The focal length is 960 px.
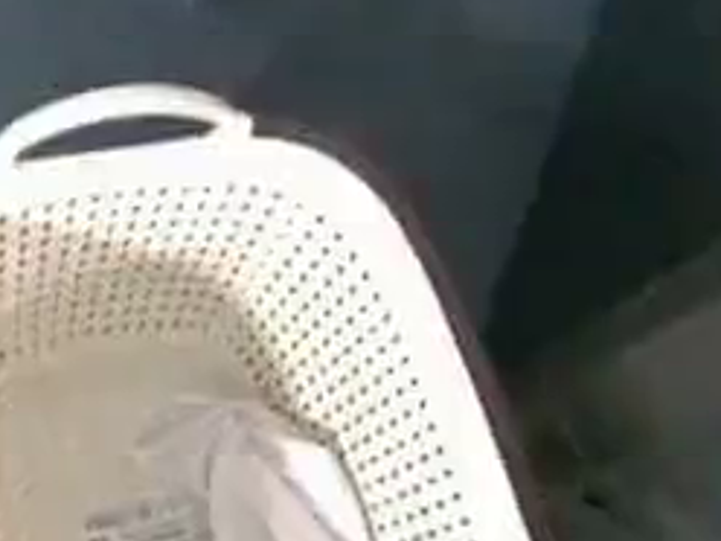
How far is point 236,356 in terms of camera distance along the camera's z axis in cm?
68.3

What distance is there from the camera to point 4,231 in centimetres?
51.9

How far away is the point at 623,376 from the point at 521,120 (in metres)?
0.454

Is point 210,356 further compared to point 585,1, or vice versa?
point 585,1

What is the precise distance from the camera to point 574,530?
0.719 meters

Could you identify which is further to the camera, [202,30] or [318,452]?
[202,30]

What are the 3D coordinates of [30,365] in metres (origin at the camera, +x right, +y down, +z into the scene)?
(-0.226, 0.064, 0.630)

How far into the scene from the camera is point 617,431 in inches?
23.52

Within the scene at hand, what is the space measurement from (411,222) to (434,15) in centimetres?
51.8

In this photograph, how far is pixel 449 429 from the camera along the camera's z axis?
51.7cm

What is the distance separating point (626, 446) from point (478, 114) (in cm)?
43.5

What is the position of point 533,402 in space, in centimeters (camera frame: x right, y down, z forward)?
(10.7, 8.5, 63.3)

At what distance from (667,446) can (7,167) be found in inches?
15.88

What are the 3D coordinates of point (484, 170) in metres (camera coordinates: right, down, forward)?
(0.109, -0.090, 0.926)

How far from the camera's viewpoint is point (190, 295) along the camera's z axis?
2.114 feet

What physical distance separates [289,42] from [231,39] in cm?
5.6

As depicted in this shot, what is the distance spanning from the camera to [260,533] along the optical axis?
2.026 ft

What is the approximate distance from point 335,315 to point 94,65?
1.220 ft

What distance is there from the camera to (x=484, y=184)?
919mm

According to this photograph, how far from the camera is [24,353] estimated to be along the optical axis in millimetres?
623
